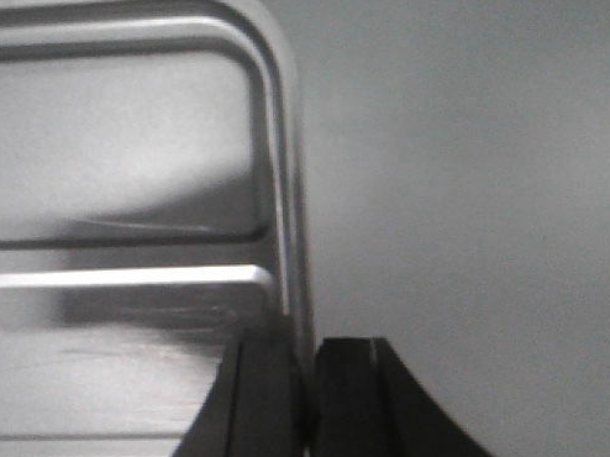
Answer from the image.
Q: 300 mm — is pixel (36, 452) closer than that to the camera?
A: Yep
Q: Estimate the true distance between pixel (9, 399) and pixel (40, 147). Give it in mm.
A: ~61 mm
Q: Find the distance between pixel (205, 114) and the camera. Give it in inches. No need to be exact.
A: Maybe 5 in.
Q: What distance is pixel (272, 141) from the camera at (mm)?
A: It's about 129 mm away.
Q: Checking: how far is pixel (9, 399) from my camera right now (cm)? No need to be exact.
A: About 15 cm from the camera.
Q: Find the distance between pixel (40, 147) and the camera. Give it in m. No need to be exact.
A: Roughly 0.14 m from the viewpoint.
